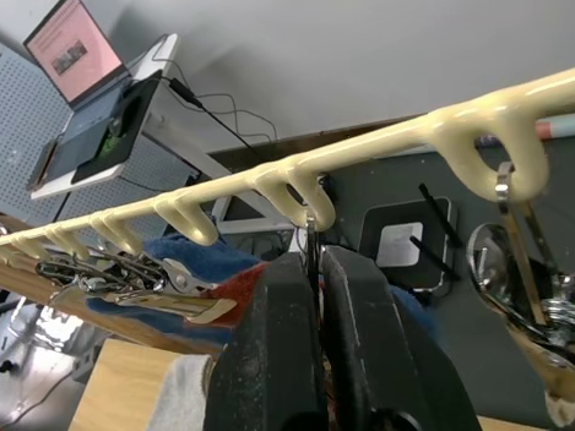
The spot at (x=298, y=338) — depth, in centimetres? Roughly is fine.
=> Roughly 7 centimetres
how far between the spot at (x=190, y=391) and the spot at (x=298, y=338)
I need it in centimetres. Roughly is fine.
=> Roughly 45 centimetres
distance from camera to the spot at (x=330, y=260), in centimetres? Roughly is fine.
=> Roughly 9 centimetres
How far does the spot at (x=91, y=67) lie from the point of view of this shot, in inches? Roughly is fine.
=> Roughly 47 inches
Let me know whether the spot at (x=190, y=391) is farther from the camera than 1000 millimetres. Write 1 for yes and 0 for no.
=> 0
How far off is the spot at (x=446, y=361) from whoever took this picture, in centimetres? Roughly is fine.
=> Roughly 7 centimetres
